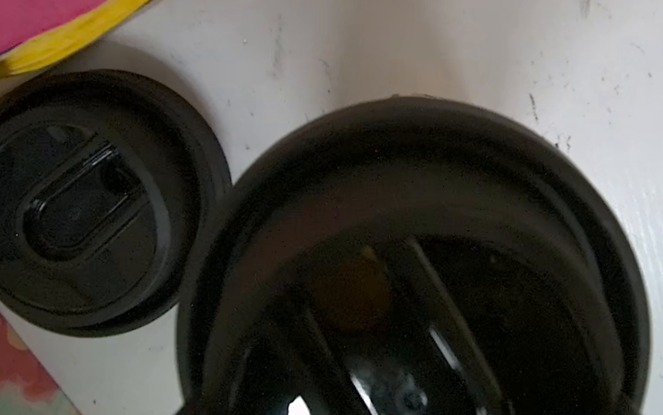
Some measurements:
Out of the point at (48, 364) and the point at (131, 153), closest to the camera is the point at (131, 153).
The point at (30, 287) appears at a camera distance of 20.2 cm.
The point at (546, 409) is at a depth of 8.7 cm.
The point at (239, 103) is at a depth of 20.3 cm.
Relative to the camera, the point at (84, 25) sits at a depth of 16.2 cm.
